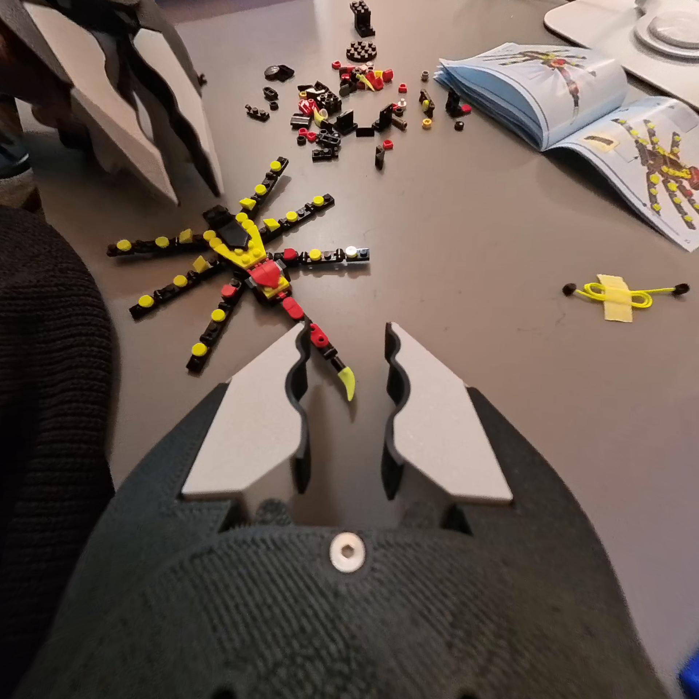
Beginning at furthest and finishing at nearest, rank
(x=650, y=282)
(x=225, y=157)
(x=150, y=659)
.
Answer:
(x=225, y=157) > (x=650, y=282) > (x=150, y=659)

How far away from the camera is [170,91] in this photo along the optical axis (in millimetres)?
186

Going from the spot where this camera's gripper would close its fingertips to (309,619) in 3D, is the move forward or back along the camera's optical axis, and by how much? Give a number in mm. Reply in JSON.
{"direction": "back", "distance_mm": 110}

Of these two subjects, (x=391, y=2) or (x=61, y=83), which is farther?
(x=391, y=2)

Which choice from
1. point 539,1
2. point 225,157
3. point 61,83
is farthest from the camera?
point 539,1

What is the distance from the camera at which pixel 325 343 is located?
0.162 metres

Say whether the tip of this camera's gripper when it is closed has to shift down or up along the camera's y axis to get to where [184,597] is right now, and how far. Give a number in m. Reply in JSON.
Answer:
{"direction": "down", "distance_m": 0.052}

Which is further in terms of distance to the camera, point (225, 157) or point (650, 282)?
point (225, 157)

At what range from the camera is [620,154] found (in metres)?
0.219

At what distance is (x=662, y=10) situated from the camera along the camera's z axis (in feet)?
1.011

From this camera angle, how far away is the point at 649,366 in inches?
6.72

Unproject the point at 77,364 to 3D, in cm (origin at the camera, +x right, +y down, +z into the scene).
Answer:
(-15.2, 0.8, 16.4)

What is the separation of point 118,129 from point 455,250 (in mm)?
214

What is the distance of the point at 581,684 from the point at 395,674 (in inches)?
0.93

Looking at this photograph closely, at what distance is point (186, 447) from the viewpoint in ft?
0.237

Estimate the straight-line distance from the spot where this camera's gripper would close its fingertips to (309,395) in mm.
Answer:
49

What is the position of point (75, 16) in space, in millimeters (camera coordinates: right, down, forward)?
(-157, -191, 168)

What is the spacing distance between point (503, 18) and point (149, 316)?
47.8cm

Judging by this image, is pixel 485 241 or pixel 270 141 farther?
pixel 270 141

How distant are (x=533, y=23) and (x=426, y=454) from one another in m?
0.491

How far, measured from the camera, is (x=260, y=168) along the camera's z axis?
0.242 metres

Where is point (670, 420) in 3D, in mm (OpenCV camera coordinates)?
(174, 38, 159)

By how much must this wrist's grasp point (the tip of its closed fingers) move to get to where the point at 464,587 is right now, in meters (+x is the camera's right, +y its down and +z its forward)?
(0.018, 0.052, -0.107)

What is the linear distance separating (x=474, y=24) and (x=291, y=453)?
48.4 centimetres

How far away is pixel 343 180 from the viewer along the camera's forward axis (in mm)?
235

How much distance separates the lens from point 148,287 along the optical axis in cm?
19.9

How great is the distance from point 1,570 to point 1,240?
179 mm
